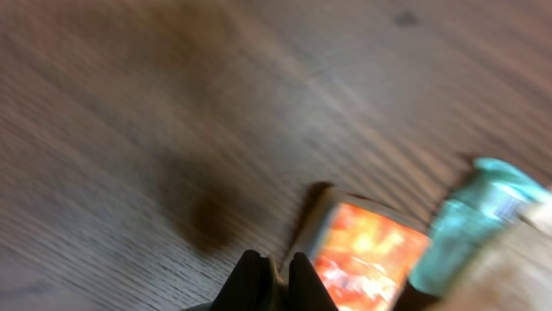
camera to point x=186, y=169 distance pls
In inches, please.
Approx. 5.8 inches.
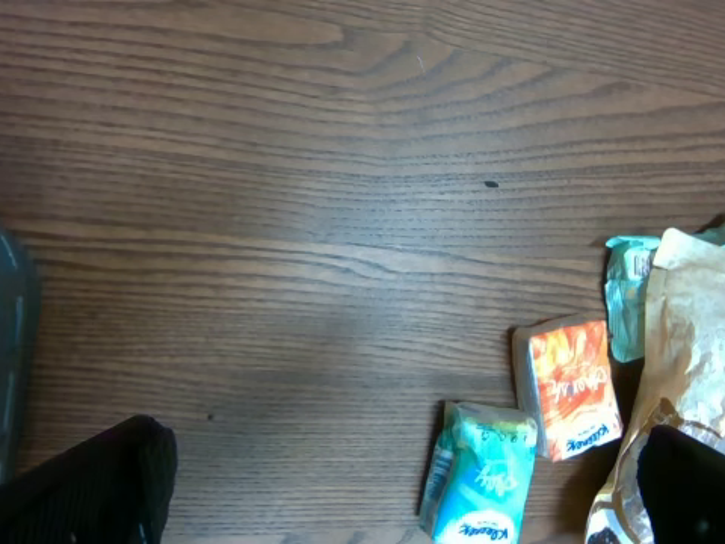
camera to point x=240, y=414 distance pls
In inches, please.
Approx. 10.6 inches.
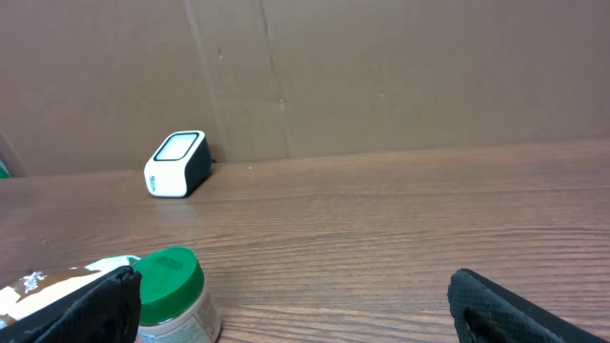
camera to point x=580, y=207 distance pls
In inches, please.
Approx. 15.3 inches.
